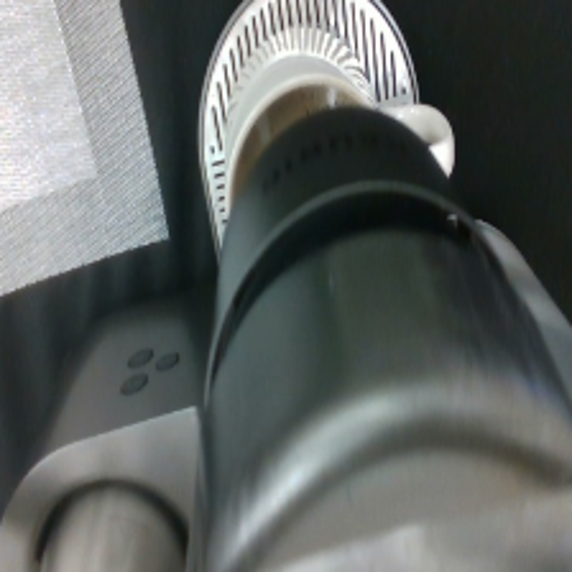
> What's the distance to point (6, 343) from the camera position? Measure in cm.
Roughly 47.7 centimetres.
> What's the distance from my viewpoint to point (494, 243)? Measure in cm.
Looks like 43.4 centimetres.
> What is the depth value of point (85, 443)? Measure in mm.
Roughly 349 millimetres from the viewpoint.
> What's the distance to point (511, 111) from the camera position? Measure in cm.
About 44.6 centimetres.
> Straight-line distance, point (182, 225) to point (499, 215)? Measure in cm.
Close to 23.3 centimetres.
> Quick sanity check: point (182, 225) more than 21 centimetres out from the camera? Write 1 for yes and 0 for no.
1
